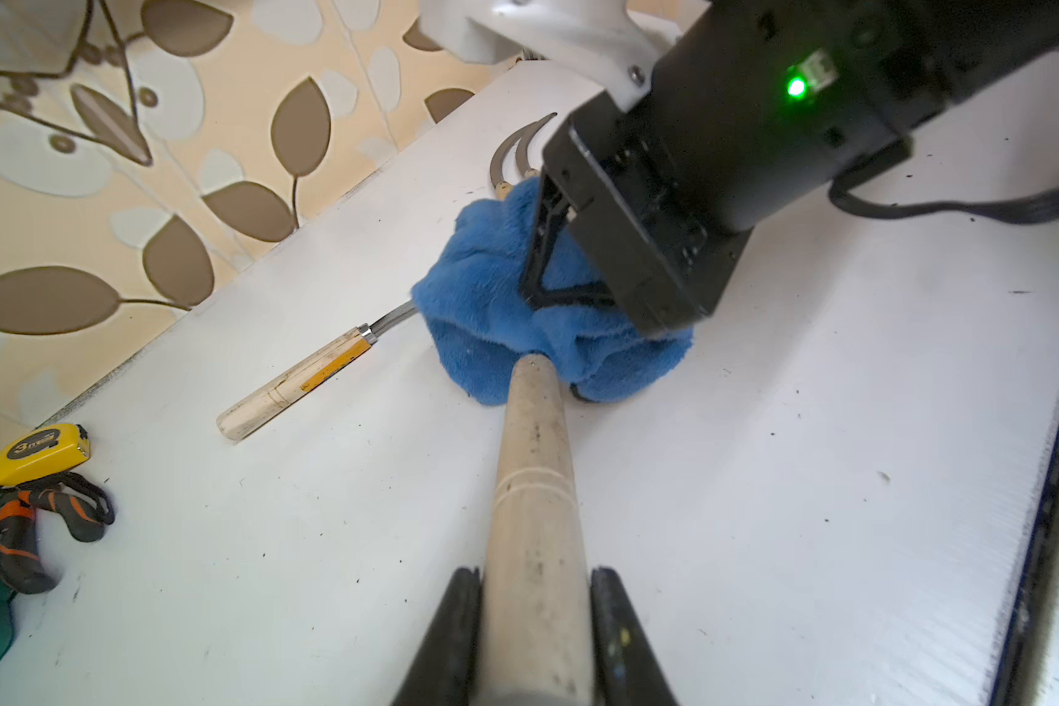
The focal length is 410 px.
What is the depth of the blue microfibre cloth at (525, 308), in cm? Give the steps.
True size ~ 13.1 cm
Edges: (452, 237), (618, 400)
Apparent size = sqrt((618 - 452)**2 + (400 - 237)**2) = 233 px
Distance from the camera = focal length * true size / apparent size = 410 * 13.1 / 233 = 23.1 cm
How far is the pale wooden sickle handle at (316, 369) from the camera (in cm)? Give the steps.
True size ~ 14.4 cm
Edges: (222, 432), (371, 333)
Apparent size = sqrt((371 - 222)**2 + (432 - 333)**2) = 179 px
Distance from the camera = focal length * true size / apparent size = 410 * 14.4 / 179 = 33.0 cm
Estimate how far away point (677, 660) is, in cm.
17.9
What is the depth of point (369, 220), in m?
0.521
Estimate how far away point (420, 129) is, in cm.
66.5
